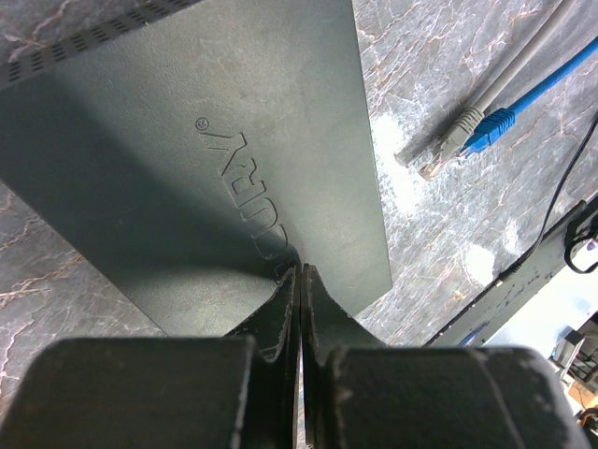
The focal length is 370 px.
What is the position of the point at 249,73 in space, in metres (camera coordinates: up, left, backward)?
(0.041, 0.015, -0.097)

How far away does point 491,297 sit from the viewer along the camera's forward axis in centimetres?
37.6

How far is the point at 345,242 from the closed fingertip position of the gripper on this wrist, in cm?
2.4

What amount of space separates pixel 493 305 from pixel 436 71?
1.005 ft

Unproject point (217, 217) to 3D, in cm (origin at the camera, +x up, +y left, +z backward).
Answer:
(0.3, 2.8, -11.6)

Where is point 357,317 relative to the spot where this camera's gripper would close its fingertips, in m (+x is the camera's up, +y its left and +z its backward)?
(-0.044, -0.038, -0.102)

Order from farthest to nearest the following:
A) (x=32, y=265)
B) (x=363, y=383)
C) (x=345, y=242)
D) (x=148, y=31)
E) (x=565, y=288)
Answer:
(x=565, y=288), (x=345, y=242), (x=32, y=265), (x=148, y=31), (x=363, y=383)

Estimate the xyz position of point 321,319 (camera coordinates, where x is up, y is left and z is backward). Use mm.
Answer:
(-23, -4, -90)

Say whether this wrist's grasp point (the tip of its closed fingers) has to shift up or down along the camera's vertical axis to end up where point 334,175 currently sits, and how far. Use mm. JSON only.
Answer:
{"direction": "up", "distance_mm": 37}

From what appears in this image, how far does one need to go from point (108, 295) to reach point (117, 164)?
2.68 inches

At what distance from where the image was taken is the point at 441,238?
0.843ft

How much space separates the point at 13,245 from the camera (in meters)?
0.111

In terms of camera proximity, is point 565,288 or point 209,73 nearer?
point 209,73

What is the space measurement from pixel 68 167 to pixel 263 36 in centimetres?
5.8

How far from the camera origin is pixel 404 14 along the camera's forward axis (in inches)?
5.66

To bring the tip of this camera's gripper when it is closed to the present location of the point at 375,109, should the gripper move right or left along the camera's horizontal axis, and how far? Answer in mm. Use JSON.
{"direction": "right", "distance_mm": 33}

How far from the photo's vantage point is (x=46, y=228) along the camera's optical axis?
0.373 feet

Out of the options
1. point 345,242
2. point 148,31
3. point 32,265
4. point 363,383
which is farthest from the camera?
point 345,242

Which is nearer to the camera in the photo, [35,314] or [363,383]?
[363,383]

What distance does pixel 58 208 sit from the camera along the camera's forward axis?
8.9cm

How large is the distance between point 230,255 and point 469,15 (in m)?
0.149

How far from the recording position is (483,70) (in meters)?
0.188

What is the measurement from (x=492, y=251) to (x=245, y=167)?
0.920ft

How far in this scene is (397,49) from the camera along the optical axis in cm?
15.1

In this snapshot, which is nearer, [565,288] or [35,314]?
[35,314]

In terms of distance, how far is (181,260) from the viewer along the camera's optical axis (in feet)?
0.387
